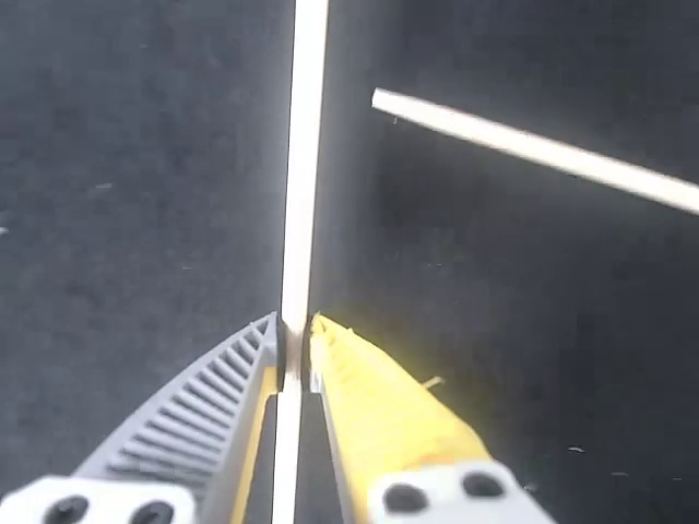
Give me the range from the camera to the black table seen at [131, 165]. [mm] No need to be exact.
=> Roughly 154 mm
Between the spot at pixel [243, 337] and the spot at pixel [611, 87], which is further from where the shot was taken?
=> The spot at pixel [611, 87]
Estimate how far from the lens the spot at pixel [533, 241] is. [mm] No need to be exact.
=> Roughly 161 mm
